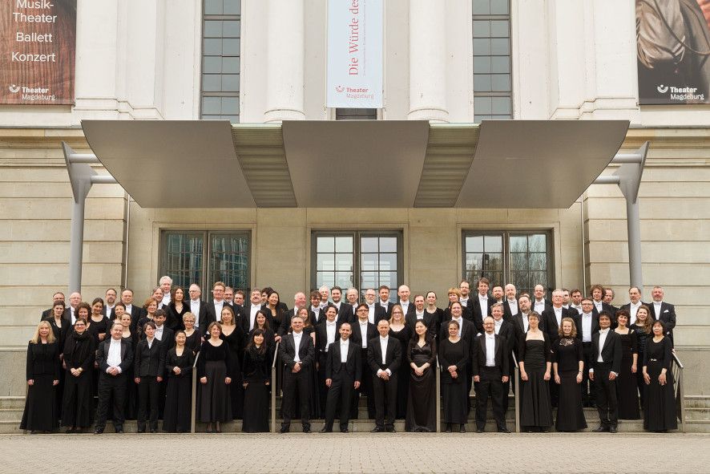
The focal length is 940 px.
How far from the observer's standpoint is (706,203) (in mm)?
20250

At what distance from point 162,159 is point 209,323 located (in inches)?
118

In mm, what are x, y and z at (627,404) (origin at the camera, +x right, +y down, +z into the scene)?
(4552, 2794, 15703)

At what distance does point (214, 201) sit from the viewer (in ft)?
63.4

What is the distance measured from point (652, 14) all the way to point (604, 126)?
6552 mm

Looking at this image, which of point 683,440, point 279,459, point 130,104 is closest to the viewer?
point 279,459

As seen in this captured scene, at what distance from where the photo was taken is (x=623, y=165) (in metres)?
18.5

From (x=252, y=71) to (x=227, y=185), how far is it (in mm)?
4717

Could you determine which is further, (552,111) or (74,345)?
(552,111)

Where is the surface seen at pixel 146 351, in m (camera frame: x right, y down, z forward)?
(-3.41, 1.87, 15.38)

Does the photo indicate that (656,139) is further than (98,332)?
Yes

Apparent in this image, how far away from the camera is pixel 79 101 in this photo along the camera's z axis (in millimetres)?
20609

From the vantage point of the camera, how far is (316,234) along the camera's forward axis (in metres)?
20.9

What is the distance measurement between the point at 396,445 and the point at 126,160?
7.23 m

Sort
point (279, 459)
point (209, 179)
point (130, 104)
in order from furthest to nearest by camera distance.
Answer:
point (130, 104) → point (209, 179) → point (279, 459)

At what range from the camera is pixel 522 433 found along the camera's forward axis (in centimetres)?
1502

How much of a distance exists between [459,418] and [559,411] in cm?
163

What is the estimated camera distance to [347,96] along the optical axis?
63.9 ft

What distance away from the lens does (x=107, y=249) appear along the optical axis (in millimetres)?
20109

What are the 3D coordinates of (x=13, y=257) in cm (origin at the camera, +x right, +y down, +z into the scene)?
(-731, 43, 2014)

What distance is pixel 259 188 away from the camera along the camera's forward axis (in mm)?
18422

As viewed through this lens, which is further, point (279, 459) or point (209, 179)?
point (209, 179)

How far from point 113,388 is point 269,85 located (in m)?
8.49
